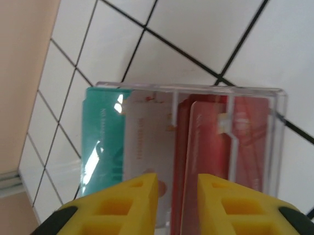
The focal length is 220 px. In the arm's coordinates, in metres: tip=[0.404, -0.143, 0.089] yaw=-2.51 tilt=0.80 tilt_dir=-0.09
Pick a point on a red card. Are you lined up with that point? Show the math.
Red card: pixel (249, 136)
Where the gripper would land, going straight down: (215, 167)
Offset right in the picture ≈ 0.013 m
Offset up in the picture ≈ 0.016 m
Picture right, in the arm's axes = (cos(yaw), sin(yaw)) = (cos(-2.51), sin(-2.51)) = (-0.807, -0.590)
Picture up, in the arm's axes = (-sin(yaw), cos(yaw)) = (0.590, -0.807)
Move = offset right * picture right + offset up * picture up = 0.013 * (-0.807, -0.590) + 0.016 * (0.590, -0.807) = (-0.001, -0.021) m
Goal = tip + move = (0.404, -0.143) + (-0.001, -0.021) = (0.403, -0.164) m
Length of the move = sqrt((-0.001)^2 + (-0.021)^2) = 0.021 m
Lined up (within 0.02 m)? 0.021 >= 0.02, so no
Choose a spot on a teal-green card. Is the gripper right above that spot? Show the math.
Teal-green card: pixel (101, 136)
Where the gripper would land, going straight down: (215, 167)
Offset right in the picture ≈ -0.079 m
Offset up in the picture ≈ 0.013 m
Picture right, in the arm's axes = (cos(yaw), sin(yaw)) = (cos(-2.51), sin(-2.51)) = (-0.807, -0.590)
Picture up, in the arm's axes = (-sin(yaw), cos(yaw)) = (0.590, -0.807)
Move = offset right * picture right + offset up * picture up = -0.079 * (-0.807, -0.590) + 0.013 * (0.590, -0.807) = (0.071, 0.036) m
Goal = tip + move = (0.404, -0.143) + (0.071, 0.036) = (0.475, -0.107) m
Length of the move = sqrt(0.071^2 + 0.036^2) = 0.080 m
Lined up (within 0.02 m)? 0.080 >= 0.02, so no
